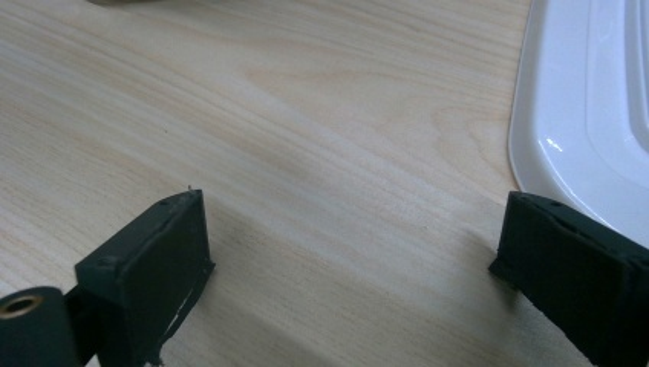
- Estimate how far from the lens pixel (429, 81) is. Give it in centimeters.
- 13.3 centimeters
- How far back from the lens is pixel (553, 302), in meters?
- 0.072 meters
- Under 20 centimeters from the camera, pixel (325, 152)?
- yes
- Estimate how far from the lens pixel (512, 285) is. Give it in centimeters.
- 9.5 centimeters
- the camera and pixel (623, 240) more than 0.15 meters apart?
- no
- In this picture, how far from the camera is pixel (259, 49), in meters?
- 0.142 meters
